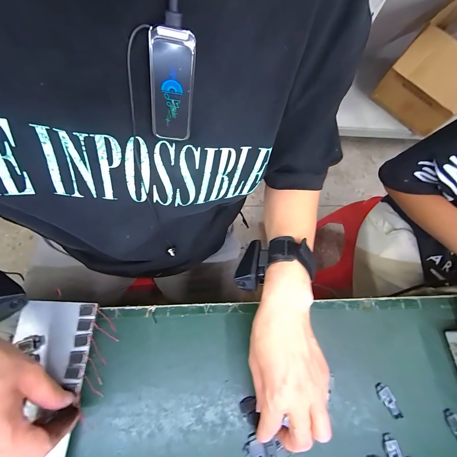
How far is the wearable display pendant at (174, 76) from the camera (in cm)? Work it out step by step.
Edge pixels: (171, 27), (171, 140)
Physical size ≈ 7.6 cm
Size in pixels = 140 - 27 = 113 px
Focal length ≈ 230 px
Depth = focal length * physical size / size in pixels = 230 * 7.6 / 113 = 15.5 cm
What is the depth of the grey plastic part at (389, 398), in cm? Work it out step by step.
Edge pixels: (377, 383), (400, 418)
Physical size ≈ 5.2 cm
Size in pixels = sqrt((400 - 377)^2 + (418 - 383)^2) = 42 px
Depth = focal length * physical size / size in pixels = 230 * 5.2 / 42 = 28.5 cm
